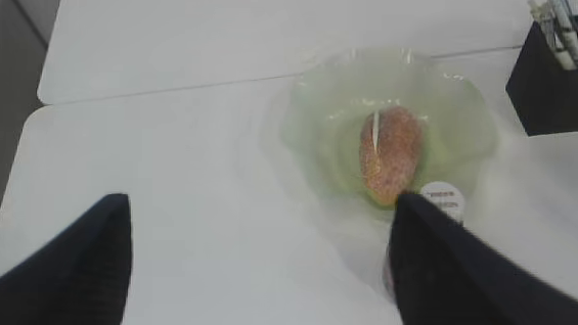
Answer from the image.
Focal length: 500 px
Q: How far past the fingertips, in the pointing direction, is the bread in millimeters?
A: approx. 345 mm
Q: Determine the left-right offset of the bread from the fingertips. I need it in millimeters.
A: right: 133 mm
